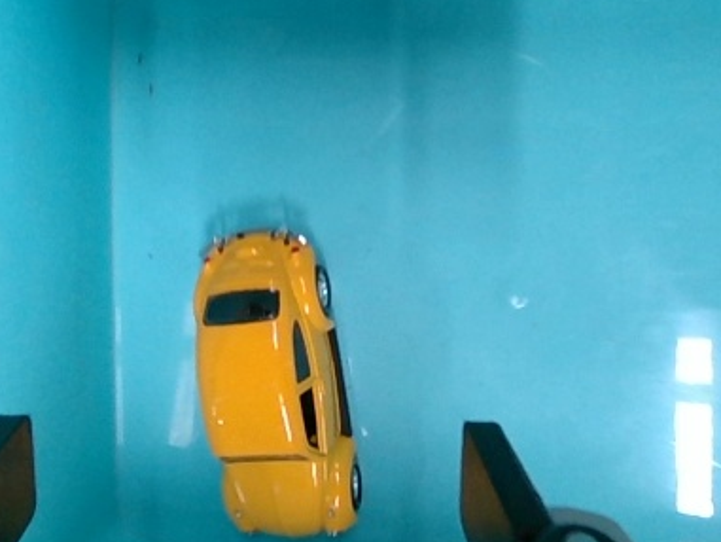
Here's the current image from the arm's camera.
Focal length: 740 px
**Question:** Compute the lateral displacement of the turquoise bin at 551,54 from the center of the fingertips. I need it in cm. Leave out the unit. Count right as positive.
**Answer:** +9.1

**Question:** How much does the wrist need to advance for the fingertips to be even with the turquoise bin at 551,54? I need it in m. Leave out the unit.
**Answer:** 0.078

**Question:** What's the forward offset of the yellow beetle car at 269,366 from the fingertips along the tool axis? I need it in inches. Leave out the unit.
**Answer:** 2.7

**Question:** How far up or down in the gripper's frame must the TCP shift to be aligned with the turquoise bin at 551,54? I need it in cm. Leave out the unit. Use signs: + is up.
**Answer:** +8.8

